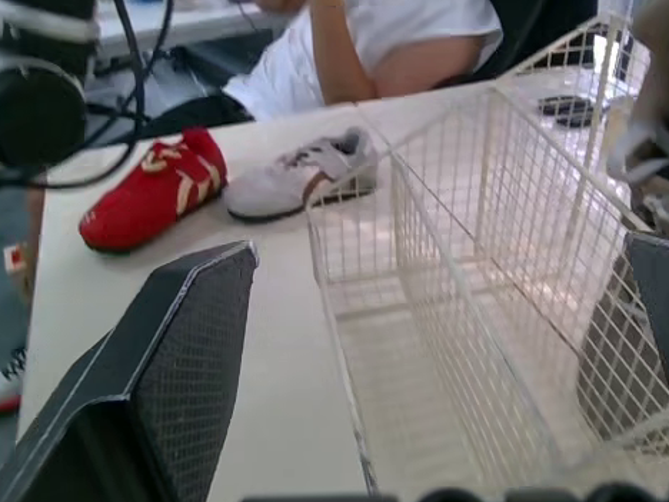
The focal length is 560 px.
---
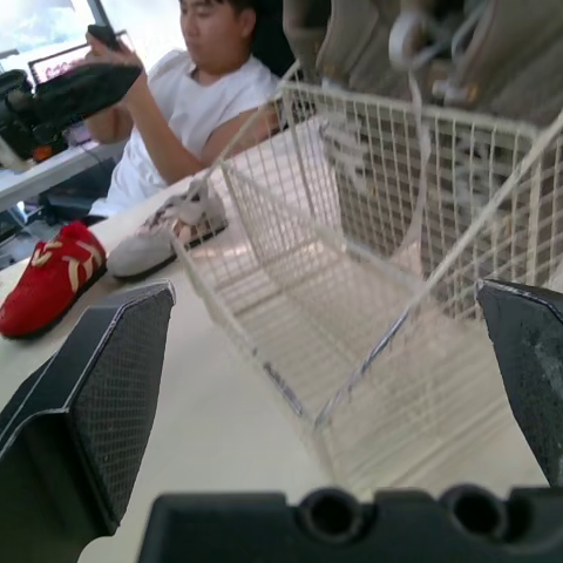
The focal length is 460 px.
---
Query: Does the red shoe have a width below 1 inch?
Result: no
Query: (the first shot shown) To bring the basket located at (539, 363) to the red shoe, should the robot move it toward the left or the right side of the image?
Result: left
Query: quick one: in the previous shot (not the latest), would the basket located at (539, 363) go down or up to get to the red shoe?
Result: up
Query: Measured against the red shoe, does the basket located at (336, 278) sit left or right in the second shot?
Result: right
